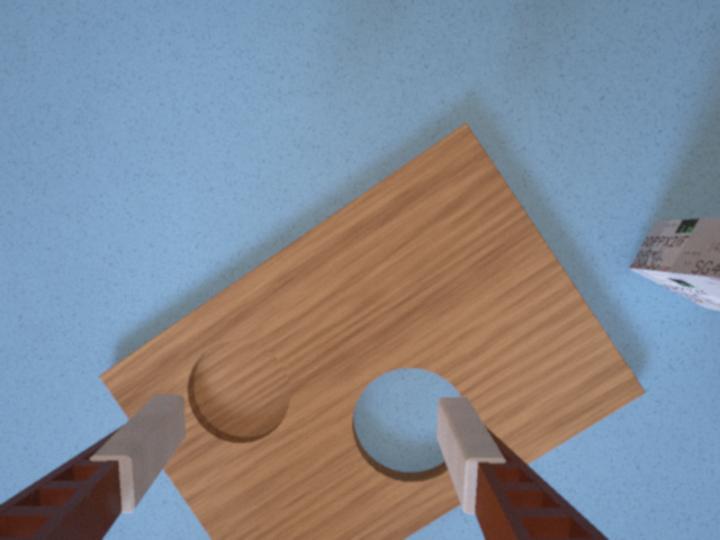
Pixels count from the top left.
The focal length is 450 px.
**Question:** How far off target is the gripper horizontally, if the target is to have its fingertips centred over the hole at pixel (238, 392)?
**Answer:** approximately 1.7 inches

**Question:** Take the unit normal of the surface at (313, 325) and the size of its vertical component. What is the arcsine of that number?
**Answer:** approximately 90°

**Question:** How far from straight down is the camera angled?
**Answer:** approximately 5°

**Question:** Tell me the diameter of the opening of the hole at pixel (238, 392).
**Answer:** approximately 1.8 inches

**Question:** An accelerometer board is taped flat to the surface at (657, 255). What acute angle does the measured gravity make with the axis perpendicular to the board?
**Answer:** approximately 90°

